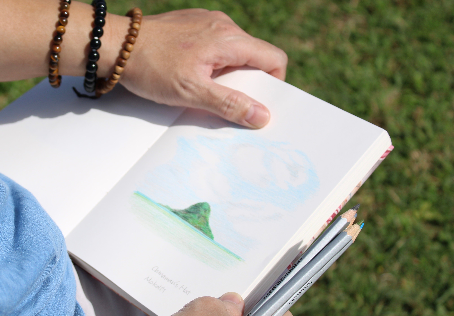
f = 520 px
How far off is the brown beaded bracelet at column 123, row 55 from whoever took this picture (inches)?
I'd estimate 15.0 in.

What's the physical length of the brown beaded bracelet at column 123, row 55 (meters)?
0.072 m.

